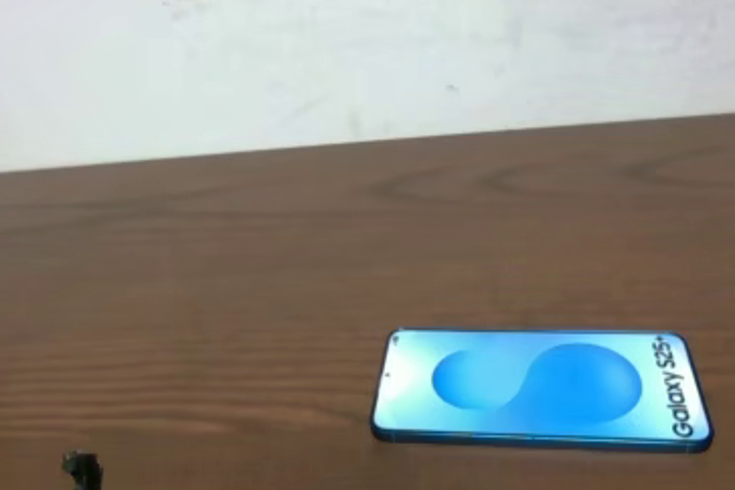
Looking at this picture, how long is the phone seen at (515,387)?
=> ~0.158 meters.
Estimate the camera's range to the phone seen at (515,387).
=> ~0.329 meters.
